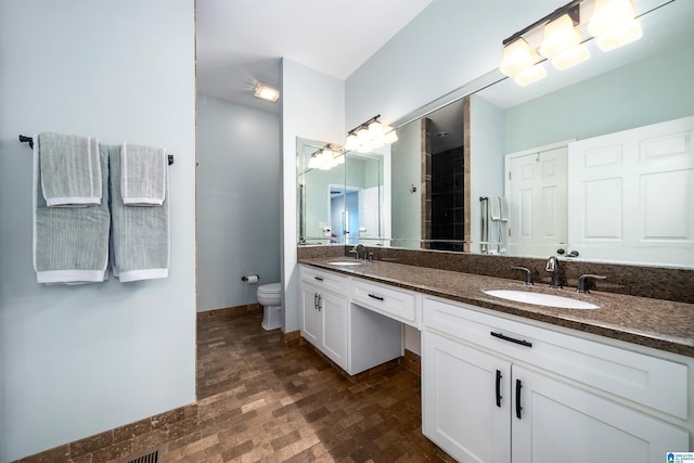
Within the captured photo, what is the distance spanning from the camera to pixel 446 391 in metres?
1.16

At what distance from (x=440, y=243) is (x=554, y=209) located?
0.71 m

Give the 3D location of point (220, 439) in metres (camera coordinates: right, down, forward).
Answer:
(-0.68, 1.12, 1.36)

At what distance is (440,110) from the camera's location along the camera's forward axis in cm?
187

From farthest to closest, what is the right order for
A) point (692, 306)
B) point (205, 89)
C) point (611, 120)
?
point (205, 89) > point (611, 120) > point (692, 306)

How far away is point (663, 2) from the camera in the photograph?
1028 mm

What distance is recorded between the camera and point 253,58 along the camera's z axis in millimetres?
2467

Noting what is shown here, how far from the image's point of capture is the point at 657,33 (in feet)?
3.41

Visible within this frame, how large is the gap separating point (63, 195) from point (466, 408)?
1.99 m

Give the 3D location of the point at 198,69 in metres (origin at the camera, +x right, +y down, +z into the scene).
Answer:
(-1.54, -1.68, 2.64)

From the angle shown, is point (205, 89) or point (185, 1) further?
point (205, 89)

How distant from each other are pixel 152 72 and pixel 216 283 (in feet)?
7.91

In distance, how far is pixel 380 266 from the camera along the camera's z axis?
208cm

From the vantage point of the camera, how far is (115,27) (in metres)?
1.33

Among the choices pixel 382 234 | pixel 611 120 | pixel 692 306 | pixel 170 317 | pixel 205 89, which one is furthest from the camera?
pixel 205 89

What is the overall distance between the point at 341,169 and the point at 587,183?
2.07 metres

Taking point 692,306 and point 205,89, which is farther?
point 205,89

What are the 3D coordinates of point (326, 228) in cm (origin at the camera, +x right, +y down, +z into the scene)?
(-22, -4, 280)

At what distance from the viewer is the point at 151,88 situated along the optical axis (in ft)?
4.63

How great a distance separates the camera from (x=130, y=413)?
134cm

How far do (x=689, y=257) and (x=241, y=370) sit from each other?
8.47 feet

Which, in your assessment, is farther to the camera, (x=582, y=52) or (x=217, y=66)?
(x=217, y=66)

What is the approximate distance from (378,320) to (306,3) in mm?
2425
